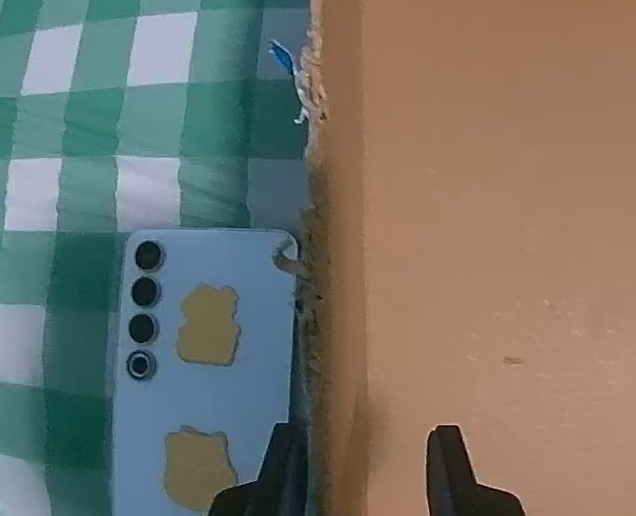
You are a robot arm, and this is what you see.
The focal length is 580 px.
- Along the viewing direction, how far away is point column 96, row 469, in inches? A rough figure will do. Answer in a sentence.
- In camera coordinates, point column 96, row 469 has a depth of 9in.
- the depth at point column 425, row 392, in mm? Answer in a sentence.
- The depth of point column 425, row 392 is 210mm.
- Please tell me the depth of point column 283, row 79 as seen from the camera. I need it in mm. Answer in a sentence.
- The distance from the camera to point column 283, row 79 is 236mm.
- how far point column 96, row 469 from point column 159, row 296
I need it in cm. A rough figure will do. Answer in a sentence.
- The estimated distance from point column 159, row 296 to point column 96, row 469 is 8cm.
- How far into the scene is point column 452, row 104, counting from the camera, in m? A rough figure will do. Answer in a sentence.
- Point column 452, row 104 appears at a camera distance of 0.22m.
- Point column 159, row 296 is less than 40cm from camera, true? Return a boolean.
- True
